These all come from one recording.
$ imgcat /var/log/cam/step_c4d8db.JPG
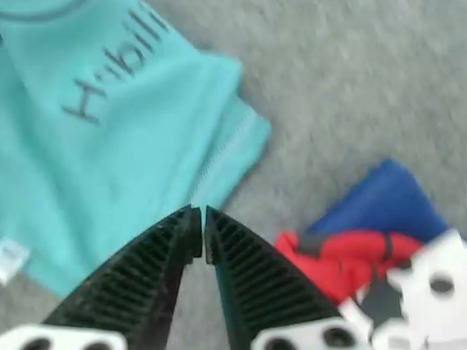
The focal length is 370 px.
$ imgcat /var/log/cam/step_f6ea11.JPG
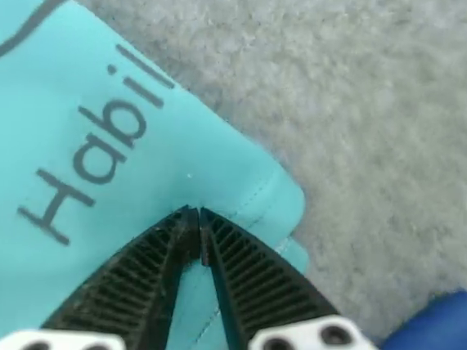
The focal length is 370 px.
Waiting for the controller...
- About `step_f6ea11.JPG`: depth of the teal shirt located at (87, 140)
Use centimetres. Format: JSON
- {"answer_cm": 11.2}
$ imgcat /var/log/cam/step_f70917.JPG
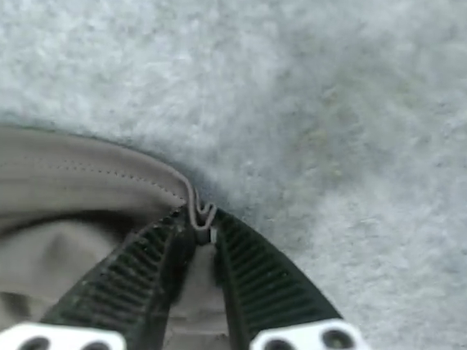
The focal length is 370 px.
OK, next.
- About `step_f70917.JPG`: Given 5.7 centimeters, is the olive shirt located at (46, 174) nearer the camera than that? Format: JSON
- {"answer": false}
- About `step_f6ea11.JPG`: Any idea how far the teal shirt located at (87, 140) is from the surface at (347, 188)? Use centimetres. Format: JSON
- {"answer_cm": 9.6}
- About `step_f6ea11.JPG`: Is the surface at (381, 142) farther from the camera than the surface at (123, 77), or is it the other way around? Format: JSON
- {"answer": "surface at (381, 142)"}
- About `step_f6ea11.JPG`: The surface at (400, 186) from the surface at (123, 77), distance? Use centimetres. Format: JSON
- {"answer_cm": 11.1}
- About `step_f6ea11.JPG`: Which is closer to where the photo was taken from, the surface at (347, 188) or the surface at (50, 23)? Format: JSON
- {"answer": "surface at (50, 23)"}
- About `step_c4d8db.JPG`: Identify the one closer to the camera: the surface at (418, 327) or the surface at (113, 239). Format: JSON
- {"answer": "surface at (418, 327)"}
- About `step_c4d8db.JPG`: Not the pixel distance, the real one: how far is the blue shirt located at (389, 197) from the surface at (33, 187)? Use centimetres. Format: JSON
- {"answer_cm": 19.7}
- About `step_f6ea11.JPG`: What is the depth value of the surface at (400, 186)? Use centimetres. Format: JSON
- {"answer_cm": 14.9}
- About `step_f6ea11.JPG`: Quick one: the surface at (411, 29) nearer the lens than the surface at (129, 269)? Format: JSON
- {"answer": false}
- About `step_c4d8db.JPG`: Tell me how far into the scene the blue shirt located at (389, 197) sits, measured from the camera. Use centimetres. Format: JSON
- {"answer_cm": 21.1}
